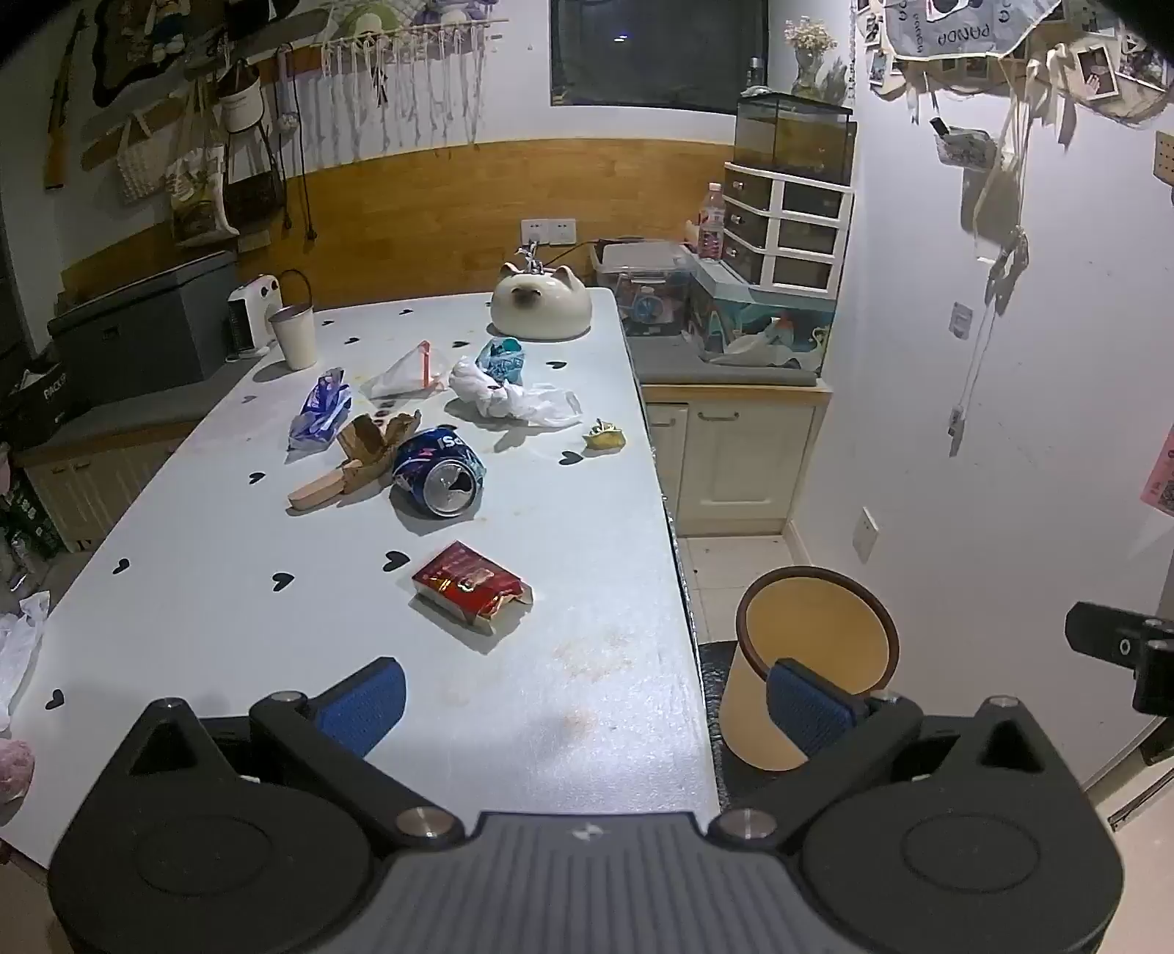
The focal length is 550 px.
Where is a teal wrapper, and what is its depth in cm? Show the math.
Location: (503, 360)
Edge pixels: (477, 357), (524, 362)
Size in pixels = sqrt((524 - 477)^2 + (362 - 357)^2) = 47 px
Physical size: about 6.3 cm
Depth = focal length * physical size / size in pixels = 550 * 6.3 / 47 = 73.7 cm
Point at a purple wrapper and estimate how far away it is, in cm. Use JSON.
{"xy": [320, 408], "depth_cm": 66.7}
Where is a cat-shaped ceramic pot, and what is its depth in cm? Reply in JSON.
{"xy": [541, 305], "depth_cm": 82.0}
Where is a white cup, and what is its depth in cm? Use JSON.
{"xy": [296, 335], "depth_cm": 78.3}
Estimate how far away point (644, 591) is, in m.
0.448
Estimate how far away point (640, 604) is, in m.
0.437
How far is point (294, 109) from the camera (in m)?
1.133
